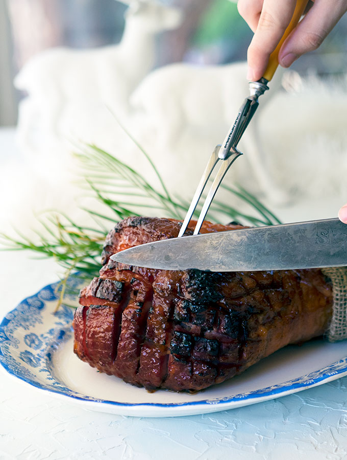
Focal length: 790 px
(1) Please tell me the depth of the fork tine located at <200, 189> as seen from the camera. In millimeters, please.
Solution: Around 641 mm
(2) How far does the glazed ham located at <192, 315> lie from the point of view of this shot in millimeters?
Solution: Around 611 mm
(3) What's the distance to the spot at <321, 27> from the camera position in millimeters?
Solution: Around 713 mm
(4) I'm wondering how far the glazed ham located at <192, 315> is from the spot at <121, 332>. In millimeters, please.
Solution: Around 59 mm
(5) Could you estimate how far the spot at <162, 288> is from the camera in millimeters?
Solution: Around 617 mm
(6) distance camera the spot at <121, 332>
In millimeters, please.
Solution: Around 624 mm
